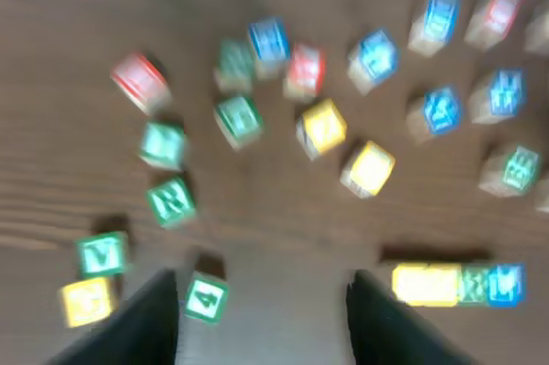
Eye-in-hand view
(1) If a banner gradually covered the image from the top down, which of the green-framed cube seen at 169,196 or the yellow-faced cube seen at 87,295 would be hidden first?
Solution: the green-framed cube
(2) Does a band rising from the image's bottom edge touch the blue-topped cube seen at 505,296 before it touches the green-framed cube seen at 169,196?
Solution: yes
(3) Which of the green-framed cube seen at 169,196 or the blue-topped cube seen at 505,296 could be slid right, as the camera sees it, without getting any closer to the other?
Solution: the blue-topped cube
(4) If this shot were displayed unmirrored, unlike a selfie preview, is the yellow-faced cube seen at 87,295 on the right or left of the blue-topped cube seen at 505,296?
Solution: left
